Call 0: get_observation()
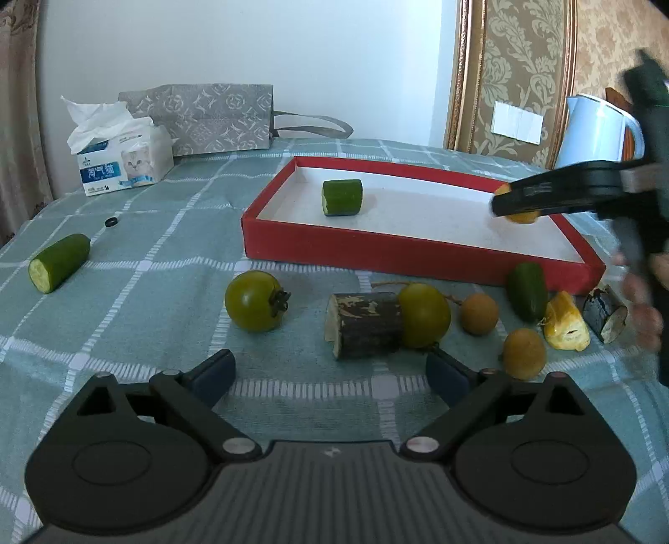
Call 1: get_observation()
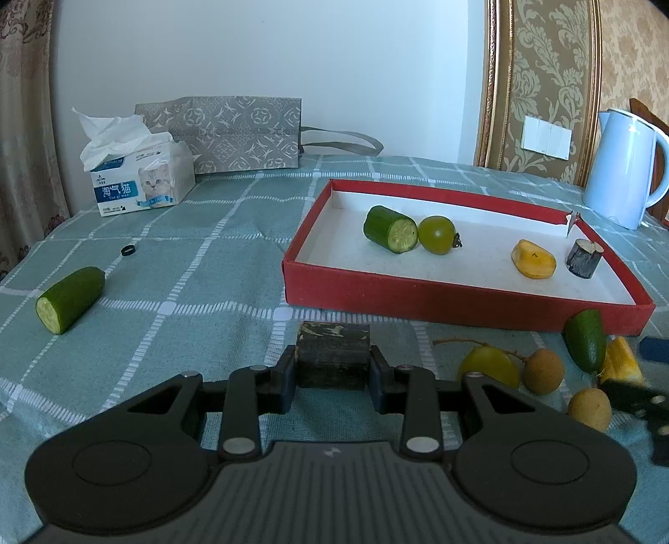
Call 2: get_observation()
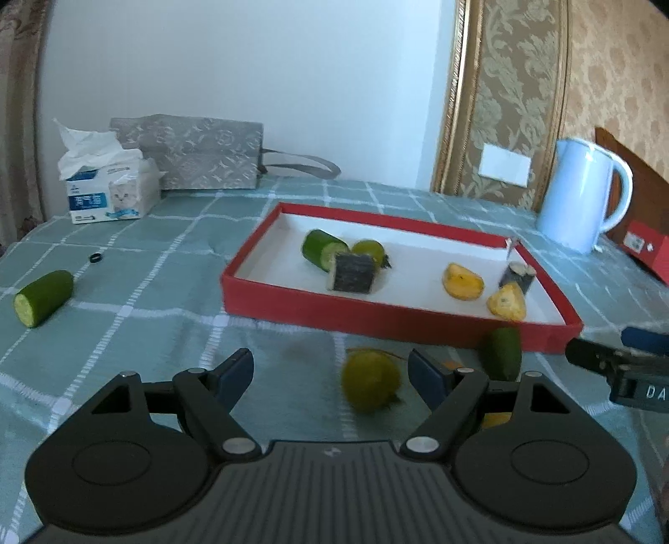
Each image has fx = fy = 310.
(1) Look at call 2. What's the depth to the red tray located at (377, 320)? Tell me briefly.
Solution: That's 8.7 inches.
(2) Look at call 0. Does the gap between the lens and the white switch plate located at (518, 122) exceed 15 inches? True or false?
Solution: True.
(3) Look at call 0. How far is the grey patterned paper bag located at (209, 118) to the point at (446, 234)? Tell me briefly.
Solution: Roughly 16.7 inches.
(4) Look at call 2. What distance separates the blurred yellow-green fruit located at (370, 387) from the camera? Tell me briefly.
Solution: About 6.4 inches.
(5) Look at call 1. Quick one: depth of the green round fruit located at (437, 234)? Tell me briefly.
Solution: I'd say 9.9 inches.
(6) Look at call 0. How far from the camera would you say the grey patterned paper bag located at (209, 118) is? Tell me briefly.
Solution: 17.7 inches, roughly.
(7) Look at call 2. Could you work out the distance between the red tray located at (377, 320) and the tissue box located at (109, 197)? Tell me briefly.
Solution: Estimated: 15.3 inches.
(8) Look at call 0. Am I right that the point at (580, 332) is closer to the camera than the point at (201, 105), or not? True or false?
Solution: True.
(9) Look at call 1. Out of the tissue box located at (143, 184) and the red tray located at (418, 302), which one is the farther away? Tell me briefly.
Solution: The more distant is the tissue box.
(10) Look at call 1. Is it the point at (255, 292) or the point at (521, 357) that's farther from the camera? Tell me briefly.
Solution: The point at (255, 292), it's more distant.
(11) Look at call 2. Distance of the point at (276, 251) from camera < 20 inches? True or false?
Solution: True.
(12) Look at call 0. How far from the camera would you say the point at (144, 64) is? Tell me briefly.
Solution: Its depth is about 22.8 inches.
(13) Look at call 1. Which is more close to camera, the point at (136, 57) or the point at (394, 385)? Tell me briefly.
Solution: Closer: the point at (394, 385)
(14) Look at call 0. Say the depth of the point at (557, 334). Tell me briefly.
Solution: I'd say 6.5 inches.
